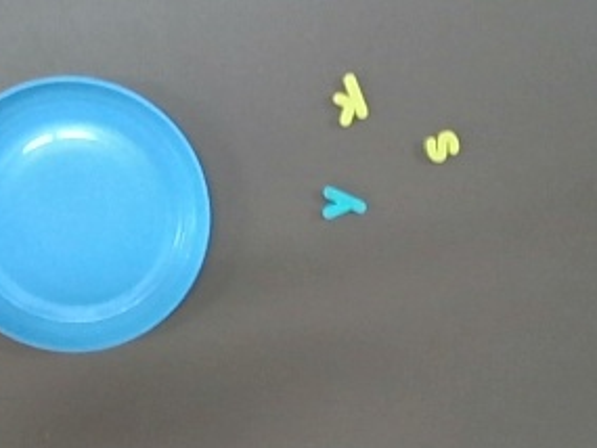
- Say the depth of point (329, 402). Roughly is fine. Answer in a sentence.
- I'd say 65 cm.
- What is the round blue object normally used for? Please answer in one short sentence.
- It is normally used for holding or serving food.
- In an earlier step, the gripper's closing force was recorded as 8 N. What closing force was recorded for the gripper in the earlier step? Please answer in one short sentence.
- The recorded closing force was 8 N.
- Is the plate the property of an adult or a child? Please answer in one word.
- Unknown.
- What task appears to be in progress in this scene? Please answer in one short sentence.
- The task appears to involve picking up or arranging small letter-shaped pieces near a plate.
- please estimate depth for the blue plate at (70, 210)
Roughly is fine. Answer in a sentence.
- I'd estimate 58 cm.
